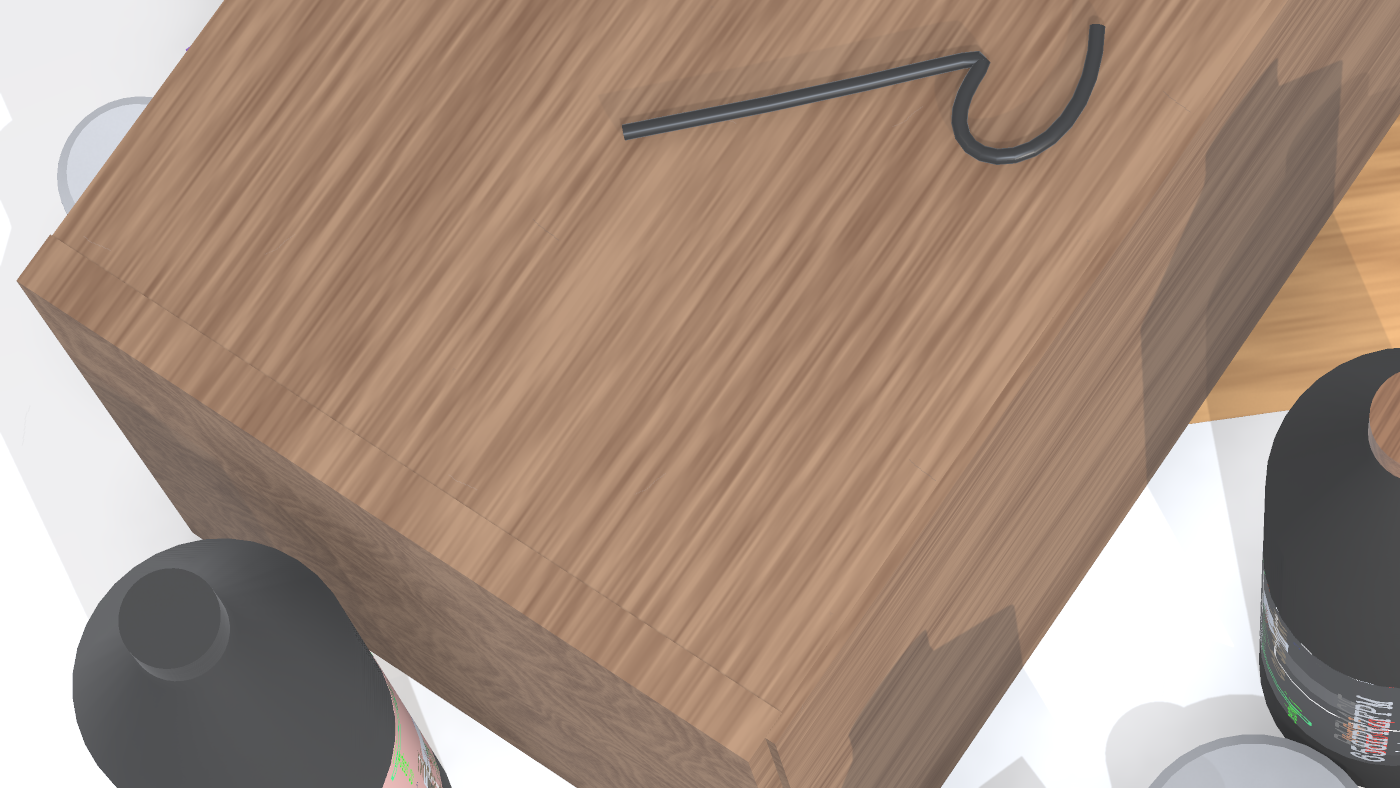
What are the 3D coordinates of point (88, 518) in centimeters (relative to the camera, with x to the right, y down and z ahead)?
(-21.3, 4.3, 196.1)

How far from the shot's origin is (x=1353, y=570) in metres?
1.661

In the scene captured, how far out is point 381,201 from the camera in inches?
65.52

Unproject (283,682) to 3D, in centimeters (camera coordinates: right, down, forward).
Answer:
(-12.3, 8.6, 166.5)

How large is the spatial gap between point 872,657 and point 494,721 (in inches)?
10.37

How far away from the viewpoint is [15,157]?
2.000 metres

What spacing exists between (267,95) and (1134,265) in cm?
26.4

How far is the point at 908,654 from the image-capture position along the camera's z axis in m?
1.714

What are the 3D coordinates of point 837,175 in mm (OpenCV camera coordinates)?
(40, -64, 1654)

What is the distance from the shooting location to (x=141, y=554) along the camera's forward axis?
6.415 feet

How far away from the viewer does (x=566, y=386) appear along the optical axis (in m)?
1.643

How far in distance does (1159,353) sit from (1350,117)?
0.410 feet

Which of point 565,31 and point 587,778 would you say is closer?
point 565,31

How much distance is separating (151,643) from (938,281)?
0.252 m

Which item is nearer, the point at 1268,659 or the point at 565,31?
the point at 565,31

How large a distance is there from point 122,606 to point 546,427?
0.438 feet

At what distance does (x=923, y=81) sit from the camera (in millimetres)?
1660

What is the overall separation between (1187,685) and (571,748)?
223 millimetres

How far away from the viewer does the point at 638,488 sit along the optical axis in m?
1.633

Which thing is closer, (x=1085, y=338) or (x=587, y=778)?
(x=1085, y=338)

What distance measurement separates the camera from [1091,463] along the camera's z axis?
1808 mm
